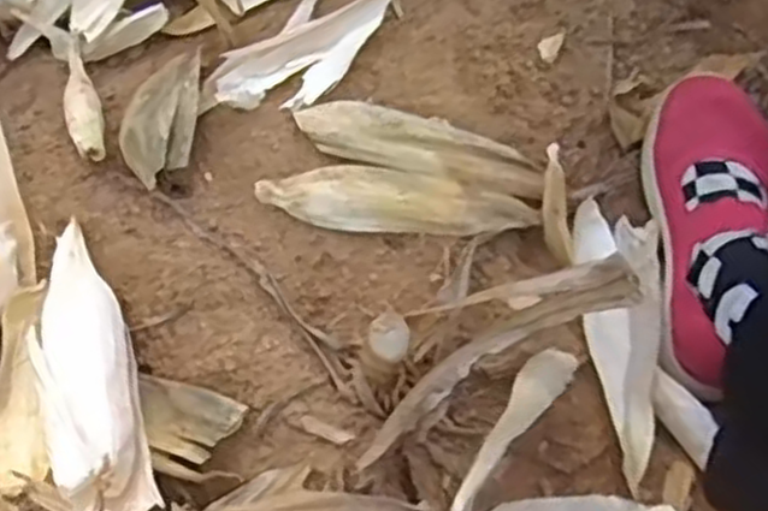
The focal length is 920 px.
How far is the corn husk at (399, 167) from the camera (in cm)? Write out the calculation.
Edge pixels: (289, 176), (536, 225)
True size ≈ 20.9 cm
Size in the image = √((536 − 289)² + (225 − 176)²) = 252 px
Distance = focal length × true size / size in the image = 920 × 20.9 / 252 = 76.3 cm
